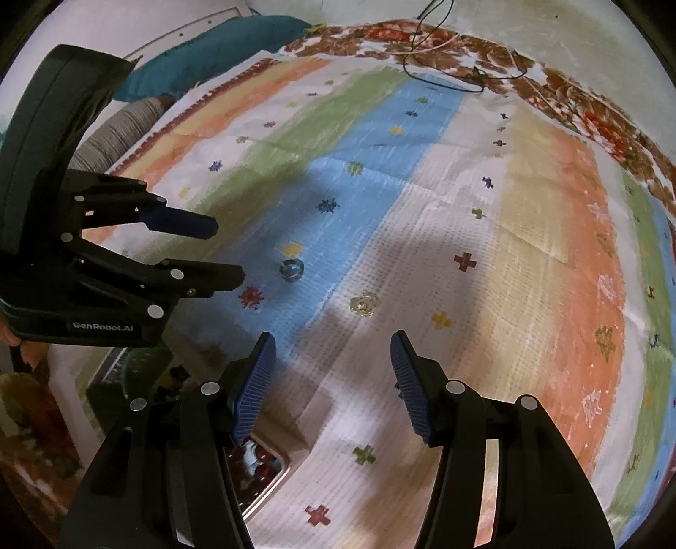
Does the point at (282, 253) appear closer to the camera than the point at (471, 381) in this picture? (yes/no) No.
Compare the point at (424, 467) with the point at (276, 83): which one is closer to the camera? point at (424, 467)
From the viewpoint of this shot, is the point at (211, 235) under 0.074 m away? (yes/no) No.
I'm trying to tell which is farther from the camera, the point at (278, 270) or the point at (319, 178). point at (319, 178)
